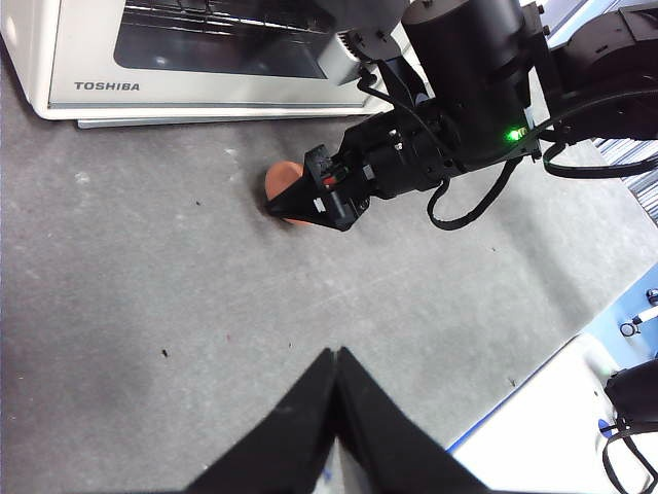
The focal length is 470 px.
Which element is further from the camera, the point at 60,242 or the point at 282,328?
the point at 282,328

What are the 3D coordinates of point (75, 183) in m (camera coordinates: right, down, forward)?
(-0.179, -0.044, 0.322)

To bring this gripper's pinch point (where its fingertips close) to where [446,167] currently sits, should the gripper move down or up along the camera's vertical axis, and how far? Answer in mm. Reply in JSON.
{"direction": "up", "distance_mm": 84}

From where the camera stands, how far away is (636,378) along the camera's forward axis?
0.500 meters

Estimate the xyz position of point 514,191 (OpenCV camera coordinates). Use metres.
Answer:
(0.250, -0.078, 0.659)

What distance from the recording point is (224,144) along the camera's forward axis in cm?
41.4

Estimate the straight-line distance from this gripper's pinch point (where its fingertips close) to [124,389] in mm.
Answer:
202

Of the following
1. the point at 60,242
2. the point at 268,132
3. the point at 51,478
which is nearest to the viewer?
the point at 51,478

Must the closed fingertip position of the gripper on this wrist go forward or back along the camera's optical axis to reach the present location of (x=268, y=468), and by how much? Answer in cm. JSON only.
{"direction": "back", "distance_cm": 5.2}

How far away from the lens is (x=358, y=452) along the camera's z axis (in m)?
0.078

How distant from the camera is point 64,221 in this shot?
0.997ft

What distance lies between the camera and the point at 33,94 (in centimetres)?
29.0

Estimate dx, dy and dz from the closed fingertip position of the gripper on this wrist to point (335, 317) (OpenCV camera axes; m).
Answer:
(-0.002, 0.027, 0.257)

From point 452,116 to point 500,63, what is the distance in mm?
41

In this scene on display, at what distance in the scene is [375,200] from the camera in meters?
0.485

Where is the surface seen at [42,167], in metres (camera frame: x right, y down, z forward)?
(-0.197, -0.054, 0.315)

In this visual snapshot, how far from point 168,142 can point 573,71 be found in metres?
0.294

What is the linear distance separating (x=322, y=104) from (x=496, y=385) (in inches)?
12.36

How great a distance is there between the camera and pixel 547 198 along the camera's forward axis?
0.704 metres

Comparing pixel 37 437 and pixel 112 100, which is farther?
pixel 112 100

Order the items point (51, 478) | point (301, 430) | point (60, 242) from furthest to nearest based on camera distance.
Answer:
point (60, 242), point (51, 478), point (301, 430)

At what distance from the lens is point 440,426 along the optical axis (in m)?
0.380

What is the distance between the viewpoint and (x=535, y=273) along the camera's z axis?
57.7 centimetres

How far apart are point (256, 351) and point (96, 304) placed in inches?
4.22

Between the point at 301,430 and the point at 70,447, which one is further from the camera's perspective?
the point at 70,447

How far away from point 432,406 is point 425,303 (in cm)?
9.7

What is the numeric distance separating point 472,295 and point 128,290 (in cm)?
33.4
